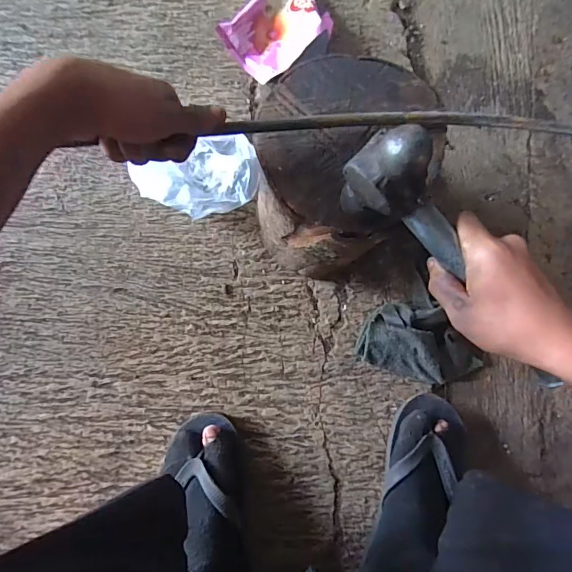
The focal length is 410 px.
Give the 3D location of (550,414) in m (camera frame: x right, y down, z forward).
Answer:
(0.387, 0.188, 0.583)

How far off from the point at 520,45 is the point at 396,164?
0.586 meters

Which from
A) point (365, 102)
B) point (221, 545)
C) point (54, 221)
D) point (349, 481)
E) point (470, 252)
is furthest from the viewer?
point (54, 221)

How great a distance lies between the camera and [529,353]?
27.7 cm

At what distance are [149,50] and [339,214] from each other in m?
0.455

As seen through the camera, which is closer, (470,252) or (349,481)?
(470,252)

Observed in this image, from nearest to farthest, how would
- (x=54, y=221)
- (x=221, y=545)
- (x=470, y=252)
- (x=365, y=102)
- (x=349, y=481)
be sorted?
(x=470, y=252) → (x=365, y=102) → (x=221, y=545) → (x=349, y=481) → (x=54, y=221)

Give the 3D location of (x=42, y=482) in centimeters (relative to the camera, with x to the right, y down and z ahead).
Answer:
(-32.5, 26.3, 56.4)

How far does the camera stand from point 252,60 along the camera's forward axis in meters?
0.634

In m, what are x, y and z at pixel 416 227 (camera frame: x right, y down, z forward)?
(0.102, -0.045, 0.320)

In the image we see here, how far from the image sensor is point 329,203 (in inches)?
15.85

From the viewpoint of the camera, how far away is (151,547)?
0.345 metres

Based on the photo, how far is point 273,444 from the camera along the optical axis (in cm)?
56.1

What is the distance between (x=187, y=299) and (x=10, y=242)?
26.7cm

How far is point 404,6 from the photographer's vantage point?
665 millimetres

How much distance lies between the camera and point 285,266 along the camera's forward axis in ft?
1.953

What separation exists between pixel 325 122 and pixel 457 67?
390mm

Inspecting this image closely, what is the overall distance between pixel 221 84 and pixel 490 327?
540 millimetres

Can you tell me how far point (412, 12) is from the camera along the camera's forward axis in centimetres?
66.6

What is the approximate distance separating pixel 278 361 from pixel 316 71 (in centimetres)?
36.2

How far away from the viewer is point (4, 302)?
59.6 cm

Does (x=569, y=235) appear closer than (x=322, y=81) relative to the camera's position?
No
